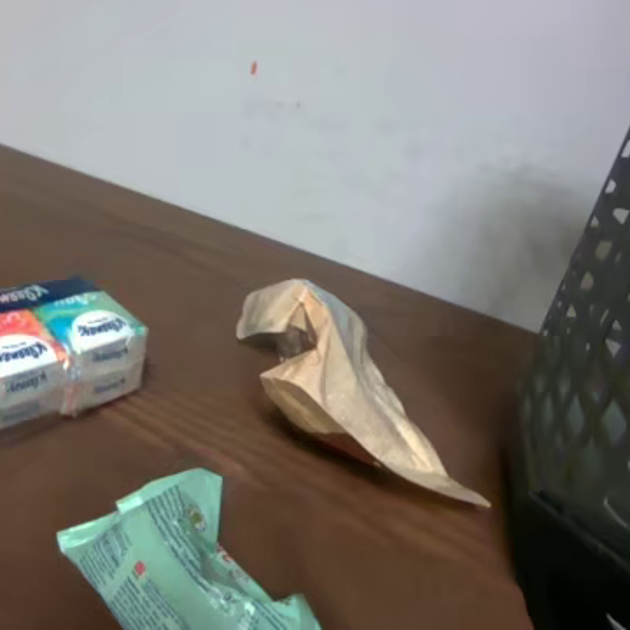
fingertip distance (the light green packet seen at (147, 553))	6 in
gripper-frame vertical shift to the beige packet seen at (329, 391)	down 5 in
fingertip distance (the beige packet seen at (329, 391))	10 in
